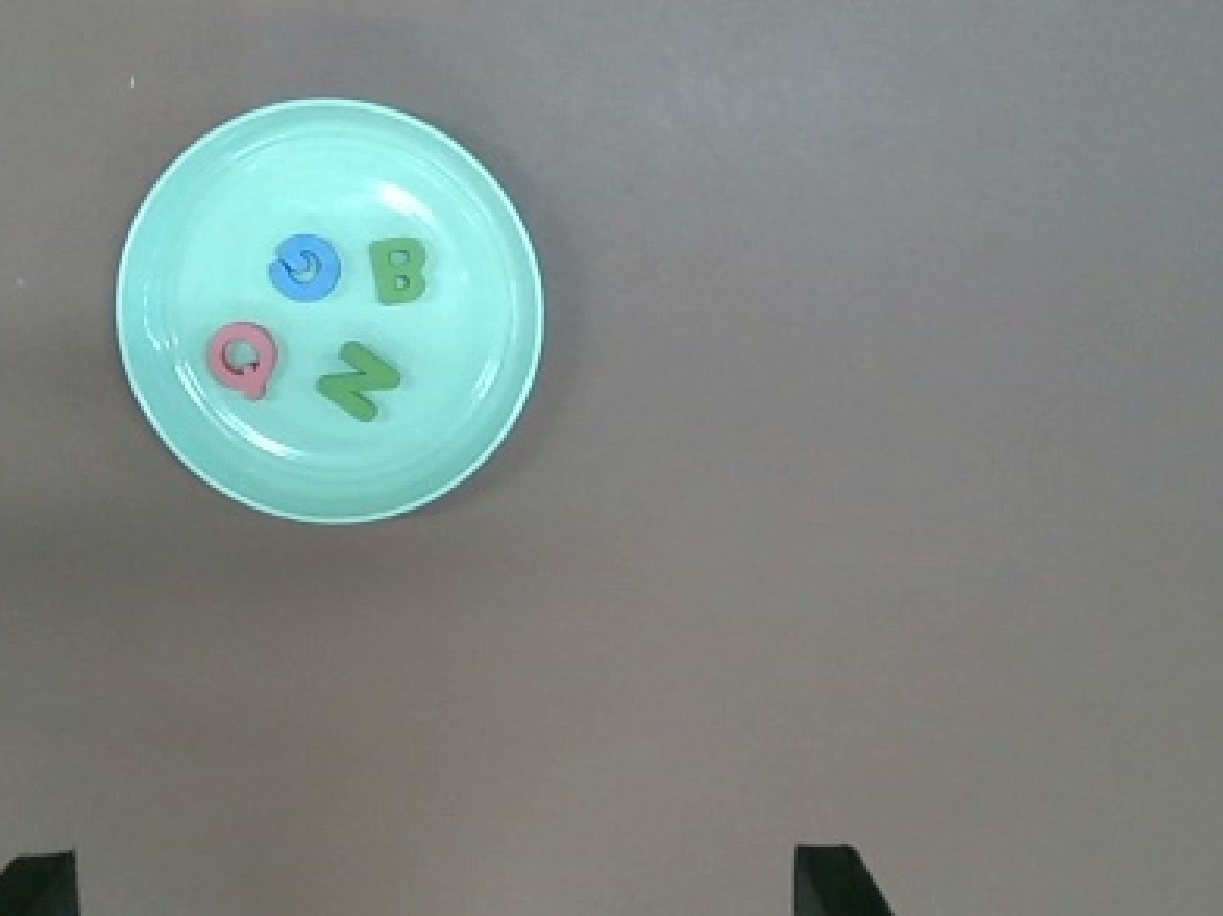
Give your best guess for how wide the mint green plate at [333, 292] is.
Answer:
That'd be about 198 mm.
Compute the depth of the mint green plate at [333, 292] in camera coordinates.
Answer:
Close to 581 mm.
